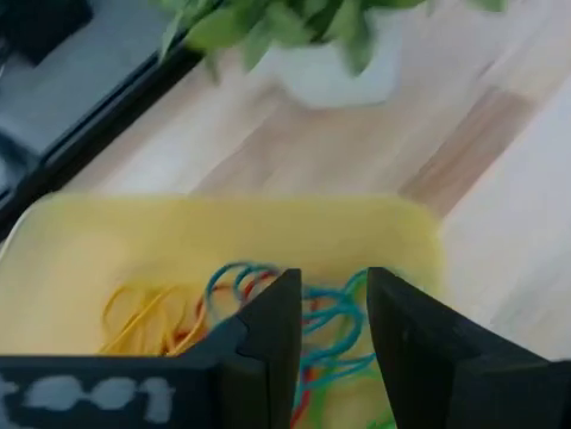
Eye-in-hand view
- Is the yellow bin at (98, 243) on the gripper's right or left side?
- left
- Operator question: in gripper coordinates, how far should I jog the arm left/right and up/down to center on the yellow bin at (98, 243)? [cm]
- left by 12.1 cm, down by 2.9 cm
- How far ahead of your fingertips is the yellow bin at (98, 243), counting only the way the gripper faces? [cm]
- 9.4 cm
